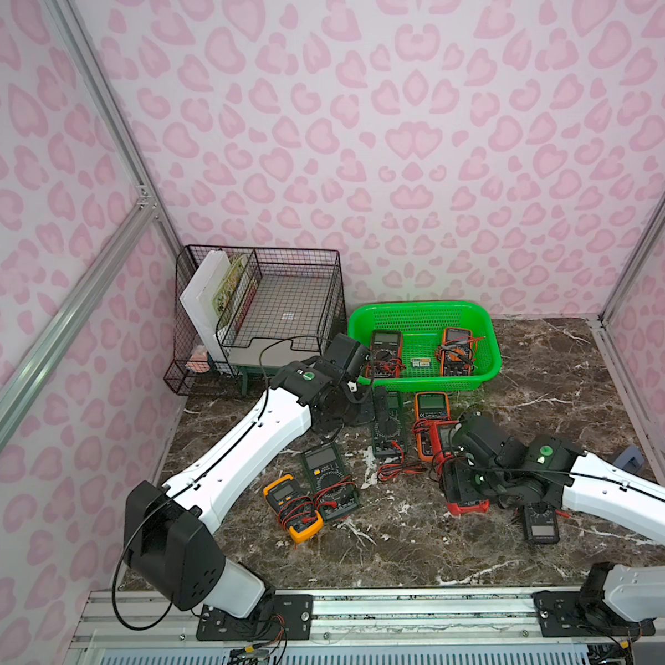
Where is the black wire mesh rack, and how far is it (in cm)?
(239, 306), 98.4 cm
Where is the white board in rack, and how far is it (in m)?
(198, 298), 0.906 m
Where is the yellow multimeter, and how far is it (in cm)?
(295, 511), 82.6 cm
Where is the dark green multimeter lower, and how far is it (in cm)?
(331, 474), 89.3 cm
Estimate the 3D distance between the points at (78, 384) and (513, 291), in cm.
106.3
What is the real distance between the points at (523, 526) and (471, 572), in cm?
13.7
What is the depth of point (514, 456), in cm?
58.7
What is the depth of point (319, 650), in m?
0.721
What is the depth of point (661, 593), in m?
0.541
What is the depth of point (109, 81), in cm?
79.6
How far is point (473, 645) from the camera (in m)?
0.724
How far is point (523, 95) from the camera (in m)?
0.828
